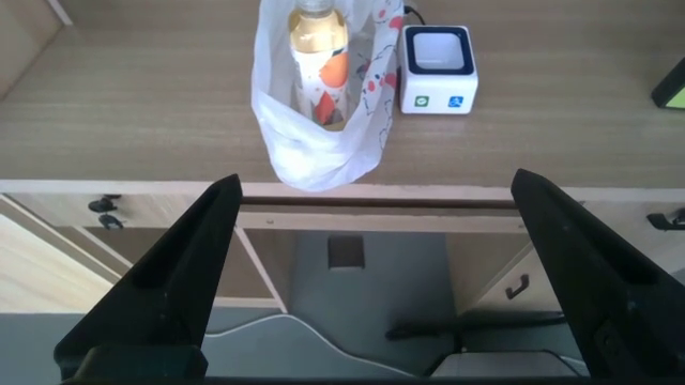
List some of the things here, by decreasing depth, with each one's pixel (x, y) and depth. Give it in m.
juice bottle: [318, 32]; 0.352 m
white plastic bag: [304, 155]; 0.347 m

